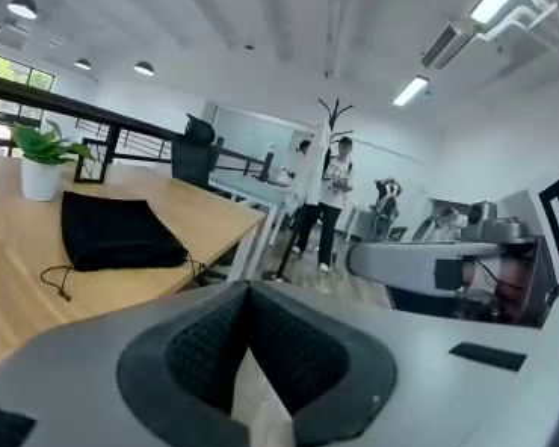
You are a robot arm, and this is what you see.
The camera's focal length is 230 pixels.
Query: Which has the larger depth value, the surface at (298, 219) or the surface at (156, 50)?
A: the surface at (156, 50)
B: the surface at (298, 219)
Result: A
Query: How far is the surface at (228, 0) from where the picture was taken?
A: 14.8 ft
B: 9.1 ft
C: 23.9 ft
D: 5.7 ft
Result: B
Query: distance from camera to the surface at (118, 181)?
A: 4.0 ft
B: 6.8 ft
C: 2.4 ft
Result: C
